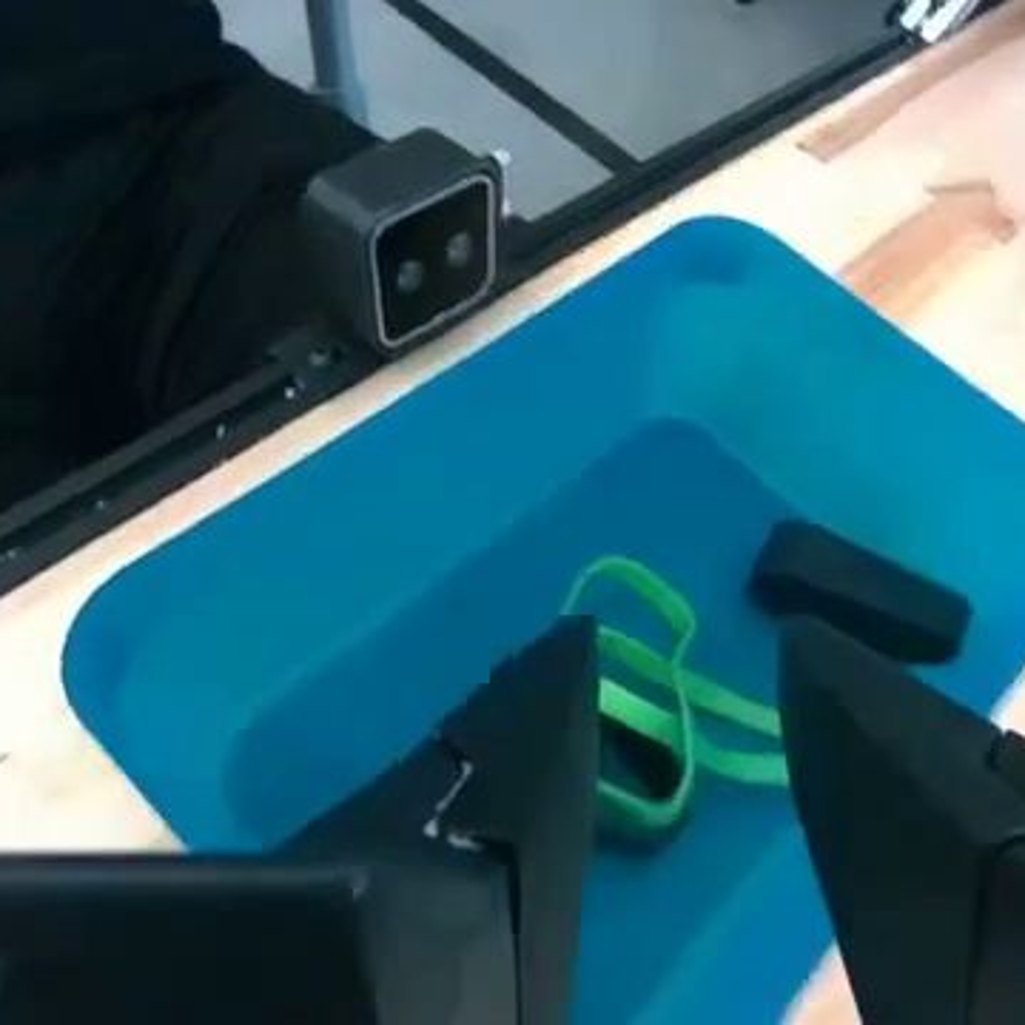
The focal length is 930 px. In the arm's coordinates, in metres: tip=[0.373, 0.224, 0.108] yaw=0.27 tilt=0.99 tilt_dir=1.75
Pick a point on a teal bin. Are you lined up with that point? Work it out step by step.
Teal bin: at (286, 616)
Going straight down, the gripper lands at: (596, 905)
Gap right in the picture: about -0.072 m
Gap up in the picture: about 0.050 m
Picture right, in the arm's axes = (cos(yaw), sin(yaw)) = (cos(0.27), sin(0.27)) = (0.964, 0.267)
Picture up, in the arm's axes = (-sin(yaw), cos(yaw)) = (-0.267, 0.964)
Move = gap right * picture right + gap up * picture up = -0.072 * (0.964, 0.267) + 0.050 * (-0.267, 0.964) = (-0.083, 0.029) m
Goal = tip + move = (0.373, 0.224) + (-0.083, 0.029) = (0.290, 0.253) m
Distance to move = sqrt((-0.083)^2 + 0.029^2) = 0.088 m
Lined up (within 0.02 m)? 0.088 >= 0.02, so no
